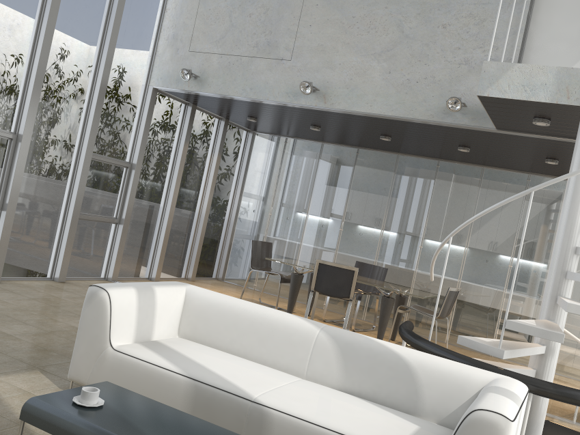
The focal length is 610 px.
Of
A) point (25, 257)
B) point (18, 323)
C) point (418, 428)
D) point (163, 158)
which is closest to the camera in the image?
point (418, 428)

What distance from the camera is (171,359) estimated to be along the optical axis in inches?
143

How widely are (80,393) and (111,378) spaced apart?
36.0 inches

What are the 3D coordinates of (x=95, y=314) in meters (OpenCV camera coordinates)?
(-1.19, 0.59, 3.75)

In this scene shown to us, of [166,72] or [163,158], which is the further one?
[163,158]

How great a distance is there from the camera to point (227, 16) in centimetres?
781

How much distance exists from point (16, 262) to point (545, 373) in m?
5.65

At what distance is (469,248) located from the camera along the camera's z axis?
891 centimetres

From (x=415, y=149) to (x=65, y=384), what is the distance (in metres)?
6.18

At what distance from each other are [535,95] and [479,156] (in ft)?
10.7

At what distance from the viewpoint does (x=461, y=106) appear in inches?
244

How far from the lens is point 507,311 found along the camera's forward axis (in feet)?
13.0

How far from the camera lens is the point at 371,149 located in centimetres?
969

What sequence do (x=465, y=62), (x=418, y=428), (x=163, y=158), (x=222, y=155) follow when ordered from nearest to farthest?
(x=418, y=428)
(x=465, y=62)
(x=163, y=158)
(x=222, y=155)

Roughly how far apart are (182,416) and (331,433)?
78 cm

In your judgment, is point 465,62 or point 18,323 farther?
point 465,62

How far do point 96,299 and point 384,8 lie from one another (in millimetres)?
4810

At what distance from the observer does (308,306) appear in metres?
7.52

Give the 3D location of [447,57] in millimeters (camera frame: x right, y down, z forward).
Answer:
(1699, -1735, 6499)

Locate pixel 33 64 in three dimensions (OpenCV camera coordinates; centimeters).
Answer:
(-276, -165, 663)

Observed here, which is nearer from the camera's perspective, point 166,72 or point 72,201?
point 72,201

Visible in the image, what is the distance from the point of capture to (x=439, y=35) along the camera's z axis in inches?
258

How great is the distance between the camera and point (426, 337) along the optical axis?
29.7 feet
